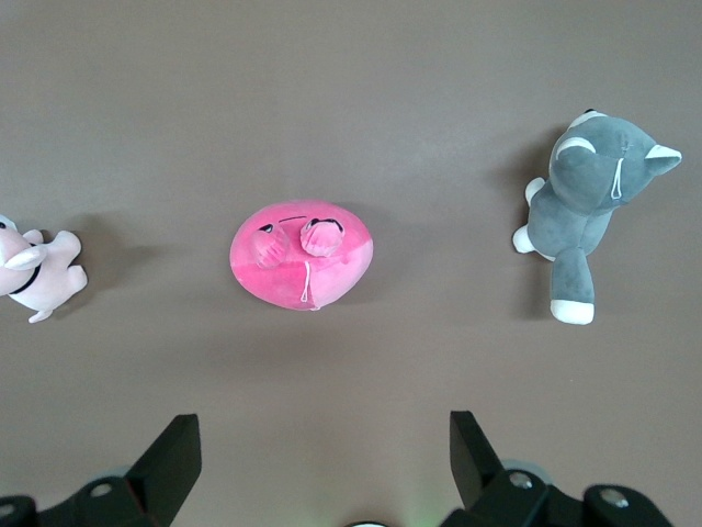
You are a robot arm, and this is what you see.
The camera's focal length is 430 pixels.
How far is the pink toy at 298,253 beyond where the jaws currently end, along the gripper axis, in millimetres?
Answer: Approx. 338 millimetres.
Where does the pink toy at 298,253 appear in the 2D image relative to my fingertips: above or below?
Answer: Above.
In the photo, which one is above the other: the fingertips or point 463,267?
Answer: Point 463,267.
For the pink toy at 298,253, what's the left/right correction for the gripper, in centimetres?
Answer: 5.0 centimetres left.
